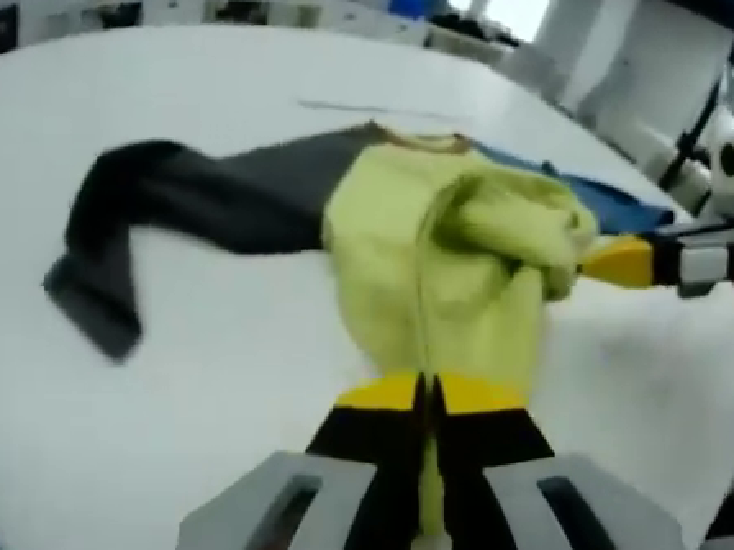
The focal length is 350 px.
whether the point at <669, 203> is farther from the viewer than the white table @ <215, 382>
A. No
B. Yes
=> B
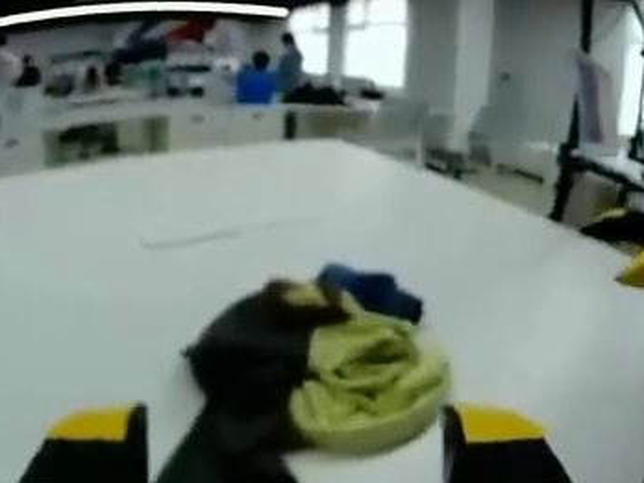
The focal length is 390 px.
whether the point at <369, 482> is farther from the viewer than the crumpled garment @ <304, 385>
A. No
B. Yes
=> A
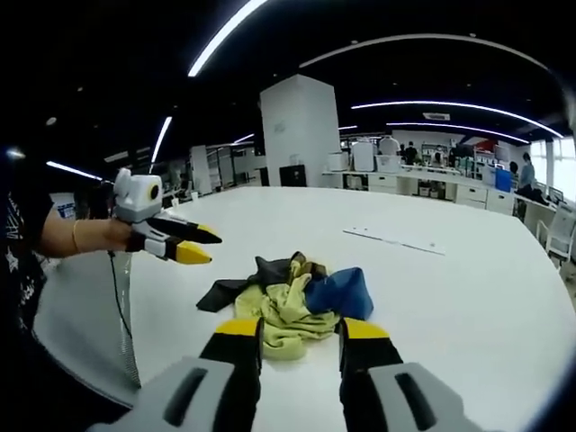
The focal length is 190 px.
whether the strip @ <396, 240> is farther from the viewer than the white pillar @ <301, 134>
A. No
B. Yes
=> A
